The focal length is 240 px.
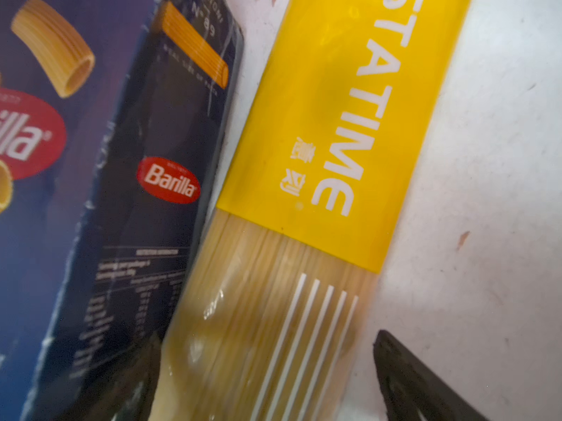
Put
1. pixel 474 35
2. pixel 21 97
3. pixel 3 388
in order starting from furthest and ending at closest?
pixel 474 35 > pixel 21 97 > pixel 3 388

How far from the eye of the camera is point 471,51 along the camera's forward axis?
0.121 metres

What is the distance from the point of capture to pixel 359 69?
0.331 feet

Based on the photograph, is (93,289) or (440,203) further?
(440,203)

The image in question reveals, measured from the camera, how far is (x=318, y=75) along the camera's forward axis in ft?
0.344

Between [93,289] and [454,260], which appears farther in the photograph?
[454,260]

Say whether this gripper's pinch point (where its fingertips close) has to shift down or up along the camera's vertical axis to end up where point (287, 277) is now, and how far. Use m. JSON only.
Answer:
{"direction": "up", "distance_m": 0.025}

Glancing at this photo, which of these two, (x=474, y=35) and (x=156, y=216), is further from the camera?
(x=474, y=35)

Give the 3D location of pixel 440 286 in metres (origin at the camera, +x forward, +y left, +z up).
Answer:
(0.109, -0.069, -0.031)

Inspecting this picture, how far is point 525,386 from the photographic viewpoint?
0.098 m

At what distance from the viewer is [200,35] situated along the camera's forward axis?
10.6cm

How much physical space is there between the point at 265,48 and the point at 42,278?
150 mm

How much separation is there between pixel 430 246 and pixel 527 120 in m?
0.066

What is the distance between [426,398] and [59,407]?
107 millimetres

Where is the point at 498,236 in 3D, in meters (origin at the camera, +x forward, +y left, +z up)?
(0.107, -0.092, -0.010)

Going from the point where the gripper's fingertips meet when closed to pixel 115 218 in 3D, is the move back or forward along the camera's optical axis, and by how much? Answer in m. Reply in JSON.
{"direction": "back", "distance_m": 0.019}

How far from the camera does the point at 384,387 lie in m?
0.089

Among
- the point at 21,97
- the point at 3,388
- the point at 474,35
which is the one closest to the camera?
the point at 3,388

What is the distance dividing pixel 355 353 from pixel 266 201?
0.077m

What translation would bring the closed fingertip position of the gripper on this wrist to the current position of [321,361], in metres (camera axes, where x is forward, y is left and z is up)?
(0.001, -0.024, -0.006)

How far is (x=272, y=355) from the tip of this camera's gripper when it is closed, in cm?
0.6

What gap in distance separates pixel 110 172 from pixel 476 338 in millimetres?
151

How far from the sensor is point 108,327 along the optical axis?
78 mm

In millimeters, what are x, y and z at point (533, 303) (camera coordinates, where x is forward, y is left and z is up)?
(102, -99, -34)

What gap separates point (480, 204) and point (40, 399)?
0.561 ft

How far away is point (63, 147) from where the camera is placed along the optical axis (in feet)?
0.247

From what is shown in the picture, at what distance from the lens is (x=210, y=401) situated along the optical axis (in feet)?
0.309
